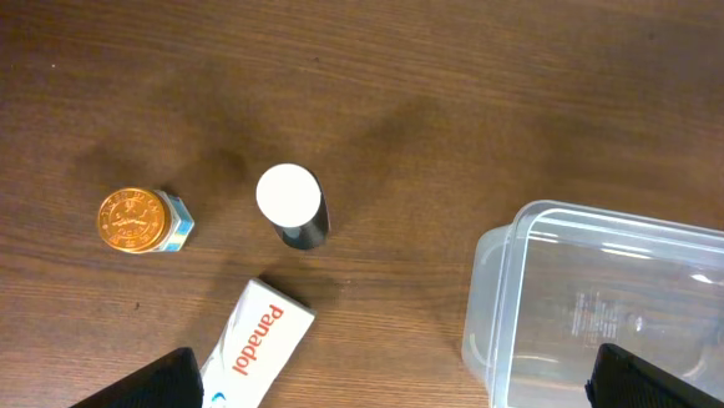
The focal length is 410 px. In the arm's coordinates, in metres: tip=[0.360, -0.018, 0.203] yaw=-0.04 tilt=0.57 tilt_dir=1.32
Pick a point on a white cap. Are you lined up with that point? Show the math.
White cap: pixel (290, 207)
Where the gripper would land: (361, 298)
Gap right in the picture ≈ -0.039 m
Gap up in the picture ≈ 0.052 m
Picture right, in the arm's axes = (cos(yaw), sin(yaw)) = (cos(-0.04), sin(-0.04)) = (0.999, -0.040)
Picture up, in the arm's axes = (-sin(yaw), cos(yaw)) = (0.040, 0.999)
Move = gap right × picture right + gap up × picture up = -0.039 × (0.999, -0.040) + 0.052 × (0.040, 0.999) = (-0.037, 0.054) m
Target = tip + move = (0.360, -0.018) + (-0.037, 0.054) = (0.323, 0.036) m
Distance to move = √((-0.037)² + 0.054²) = 0.065 m
Lined up (within 0.02 m)? 0.065 ≥ 0.02, so no
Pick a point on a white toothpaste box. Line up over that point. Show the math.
White toothpaste box: pixel (249, 362)
Where the gripper would land: (361, 298)
Gap right in the picture ≈ -0.073 m
Gap up in the picture ≈ -0.038 m
Picture right, in the arm's axes = (cos(yaw), sin(yaw)) = (cos(-0.04), sin(-0.04)) = (0.999, -0.040)
Picture up, in the arm's axes = (-sin(yaw), cos(yaw)) = (0.040, 0.999)
Move = gap right × picture right + gap up × picture up = -0.073 × (0.999, -0.040) + (-0.038) × (0.040, 0.999) = (-0.074, -0.035) m
Target = tip + move = (0.360, -0.018) + (-0.074, -0.035) = (0.286, -0.053) m
Distance to move = √((-0.074)² + (-0.035)²) = 0.082 m
Already lined up (within 0.02 m)? 0.082 ≥ 0.02, so no
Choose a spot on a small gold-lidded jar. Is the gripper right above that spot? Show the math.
Small gold-lidded jar: pixel (142, 221)
Where the gripper would land: (361, 298)
Gap right in the picture ≈ -0.133 m
Gap up in the picture ≈ 0.050 m
Picture right, in the arm's axes = (cos(yaw), sin(yaw)) = (cos(-0.04), sin(-0.04)) = (0.999, -0.040)
Picture up, in the arm's axes = (-sin(yaw), cos(yaw)) = (0.040, 0.999)
Move = gap right × picture right + gap up × picture up = -0.133 × (0.999, -0.040) + 0.050 × (0.040, 0.999) = (-0.131, 0.055) m
Target = tip + move = (0.360, -0.018) + (-0.131, 0.055) = (0.229, 0.037) m
Distance to move = √((-0.131)² + 0.055²) = 0.142 m
Lined up (within 0.02 m)? 0.142 ≥ 0.02, so no
